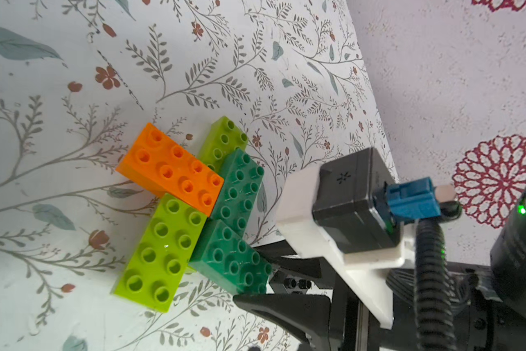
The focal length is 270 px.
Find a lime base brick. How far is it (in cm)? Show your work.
Pixel: (148, 282)
Edge pixels: (139, 243), (187, 264)
Span in pixels = sqrt((187 - 139)^2 + (264 - 243)^2) = 52 px
True span ≈ 3.2 cm
Distance = focal length * true span / span in pixels = 270 * 3.2 / 52 = 16.6 cm
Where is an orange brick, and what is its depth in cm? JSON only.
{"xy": [156, 165], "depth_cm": 18.4}
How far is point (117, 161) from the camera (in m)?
0.193
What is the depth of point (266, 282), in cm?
21.6
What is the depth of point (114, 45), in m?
0.205
